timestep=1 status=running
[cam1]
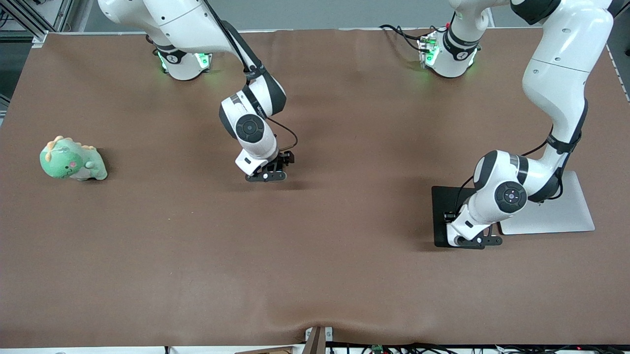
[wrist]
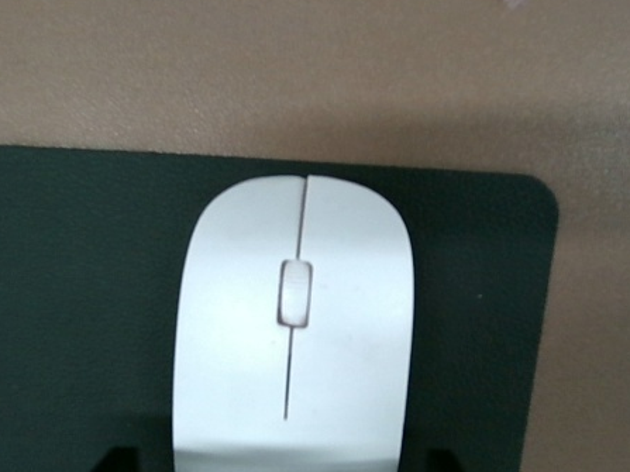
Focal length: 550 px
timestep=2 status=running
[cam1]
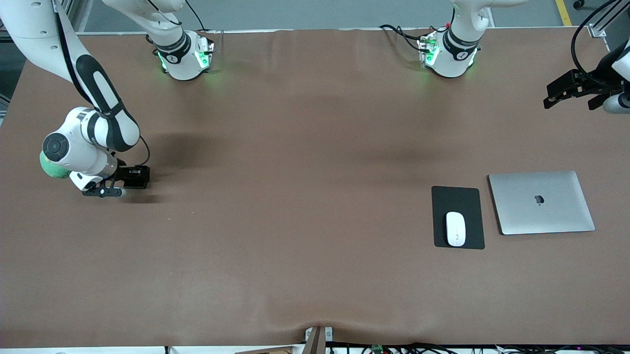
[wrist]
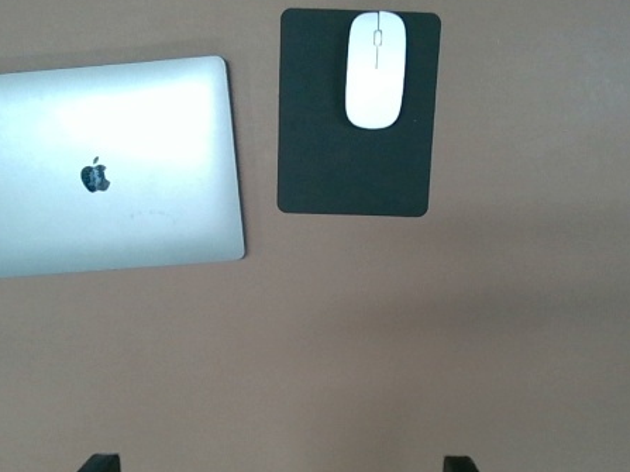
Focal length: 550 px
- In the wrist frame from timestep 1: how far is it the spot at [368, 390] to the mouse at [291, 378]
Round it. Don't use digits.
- Two centimetres.
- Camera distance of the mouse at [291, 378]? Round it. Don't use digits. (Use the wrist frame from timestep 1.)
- Thirteen centimetres.
